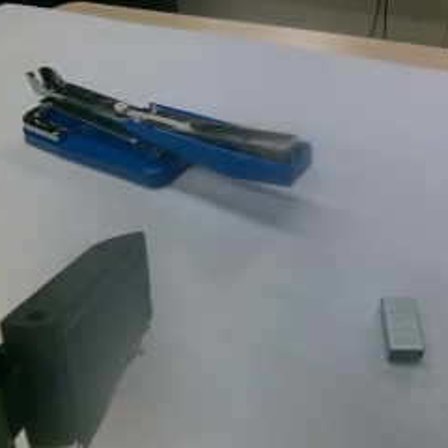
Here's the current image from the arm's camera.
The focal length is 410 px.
Would the NumPy slice img[:, img.shape[1] // 2:] include the staple block at x=400, y=329?
yes
Suppose the stapler gets carried past the staple block at x=400, y=329 to its far side. Would it go right or left across the image?
right
